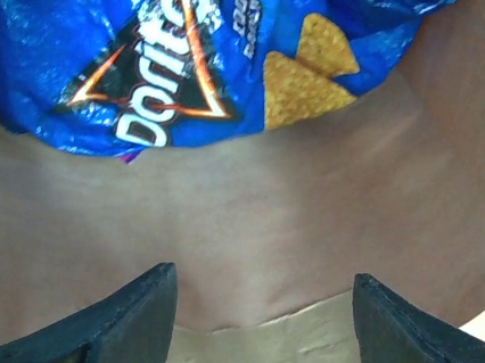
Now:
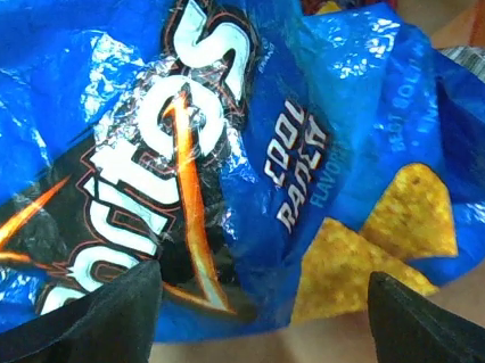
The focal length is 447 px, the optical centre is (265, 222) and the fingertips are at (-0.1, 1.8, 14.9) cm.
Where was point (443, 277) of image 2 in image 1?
[358, 89]
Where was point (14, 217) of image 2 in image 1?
[96, 72]
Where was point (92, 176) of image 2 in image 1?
[139, 41]
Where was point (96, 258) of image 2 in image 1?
[144, 94]
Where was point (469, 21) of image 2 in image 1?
out of view
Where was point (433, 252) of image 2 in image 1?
[344, 70]
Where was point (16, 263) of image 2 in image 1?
[99, 100]
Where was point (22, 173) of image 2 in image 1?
[98, 44]
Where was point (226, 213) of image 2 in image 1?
[216, 55]
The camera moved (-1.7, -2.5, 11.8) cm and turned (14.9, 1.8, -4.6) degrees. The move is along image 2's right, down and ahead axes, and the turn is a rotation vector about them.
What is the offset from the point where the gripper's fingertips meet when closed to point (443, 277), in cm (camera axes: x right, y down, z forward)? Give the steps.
In image 1: (358, 89)
Lens distortion: small
Corrected for the turn = (358, 89) rotated by (-14.9, -1.8, 4.6) degrees = (345, 216)
Shift in x = 345 - 443 = -98 px
Pixels from centre = 345 - 265 = 80 px
Depth = (focal length · move right - pixels from centre · move ahead) / shift = (447 · (-1.7) - 80 · 11.8) / (-98) = (-759.9 - 944) / (-98) = -1703.9 / (-98) = 17.4 cm
Right of the camera = (x - centre x) · depth / focal length = (443 - 265) · 17.4 / 447 = 6.9 cm
Down from the camera = (y - centre y) · depth / focal length = (277 - 222) · 17.4 / 447 = 2.1 cm
From the fingertips = (right, down, depth) - fingertips = (6.9, 2.1, 17.4) - (-0.1, 1.8, 14.9) = (7.0, 0.3, 2.5) cm
Would the fingertips close on that exact spot? no
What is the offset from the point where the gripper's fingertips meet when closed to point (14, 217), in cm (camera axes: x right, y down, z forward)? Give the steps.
In image 1: (96, 72)
Lens distortion: small
Corrected for the turn = (96, 72) rotated by (-14.9, -1.8, 4.6) degrees = (97, 180)
Shift in x = 97 - 14 = 83 px
Pixels from centre = 97 - 265 = -168 px
Depth = (focal length · move right - pixels from centre · move ahead) / shift = (447 · (-1.7) - (-168) · 11.8) / 83 = (-759.9 - (-1982.4)) / 83 = 1222.5 / 83 = 14.7 cm
Right of the camera = (x - centre x) · depth / focal length = (14 - 265) · 14.7 / 447 = -8.3 cm
Down from the camera = (y - centre y) · depth / focal length = (217 - 222) · 14.7 / 447 = -0.2 cm
From the fingertips = (right, down, depth) - fingertips = (-8.3, -0.2, 14.7) - (-0.1, 1.8, 14.9) = (-8.2, -2.0, -0.2) cm
Would the fingertips close on that exact spot? no
